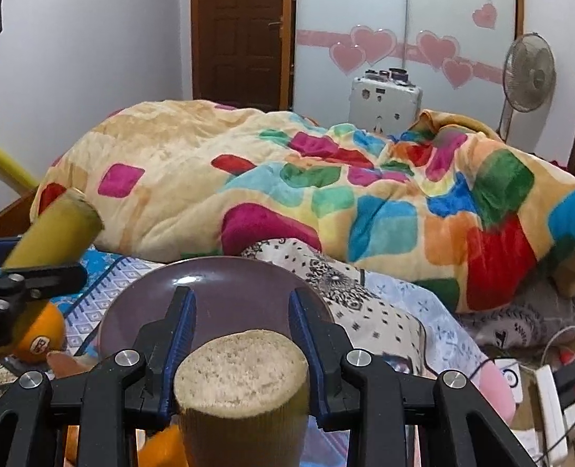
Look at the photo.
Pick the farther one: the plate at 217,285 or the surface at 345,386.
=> the plate at 217,285
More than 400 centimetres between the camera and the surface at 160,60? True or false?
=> false
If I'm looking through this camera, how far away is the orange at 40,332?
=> 20 centimetres
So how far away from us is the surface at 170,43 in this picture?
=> 222 centimetres
